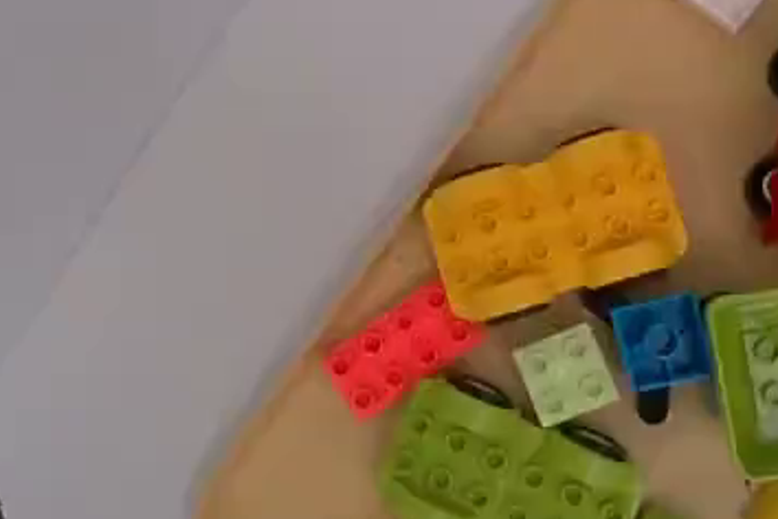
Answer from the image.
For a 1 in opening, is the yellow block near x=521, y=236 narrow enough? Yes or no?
no
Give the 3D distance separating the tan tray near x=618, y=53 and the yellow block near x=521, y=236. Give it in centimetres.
9.3 cm
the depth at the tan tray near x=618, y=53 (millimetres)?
369 mm
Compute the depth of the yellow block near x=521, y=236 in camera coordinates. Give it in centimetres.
34.5 cm
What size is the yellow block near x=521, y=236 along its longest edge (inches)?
3.8 in
